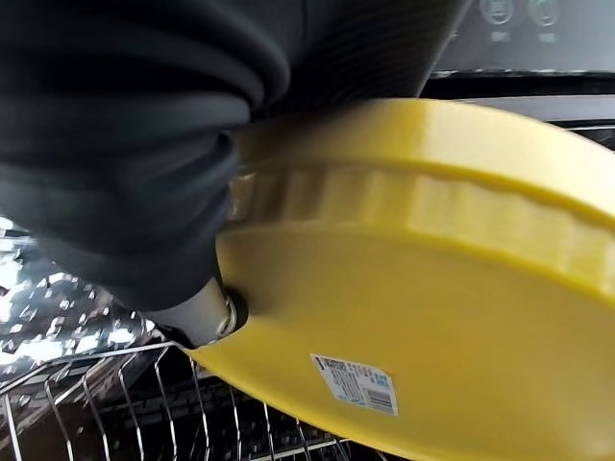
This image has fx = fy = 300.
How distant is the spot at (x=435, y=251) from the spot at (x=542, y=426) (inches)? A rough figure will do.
4 inches
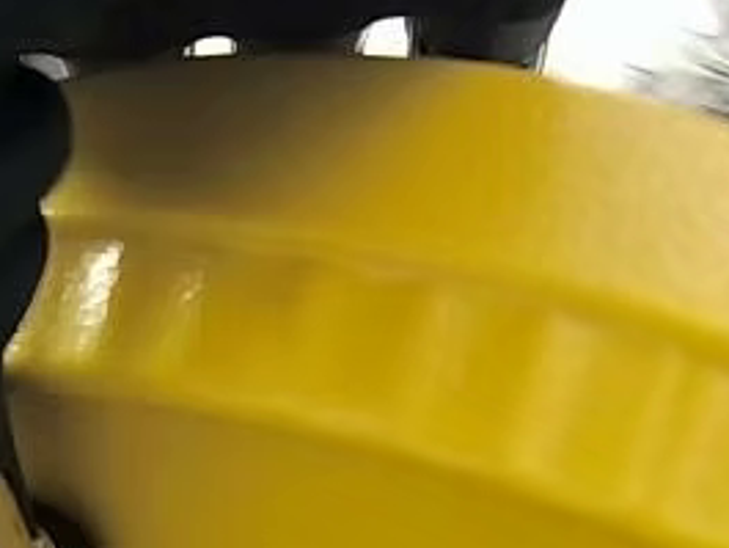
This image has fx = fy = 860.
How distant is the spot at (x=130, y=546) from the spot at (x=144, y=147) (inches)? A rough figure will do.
2 inches
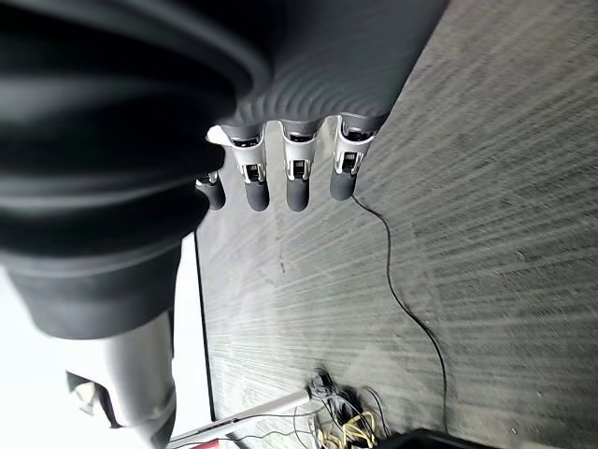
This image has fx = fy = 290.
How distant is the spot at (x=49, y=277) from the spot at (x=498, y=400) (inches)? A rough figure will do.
31 inches
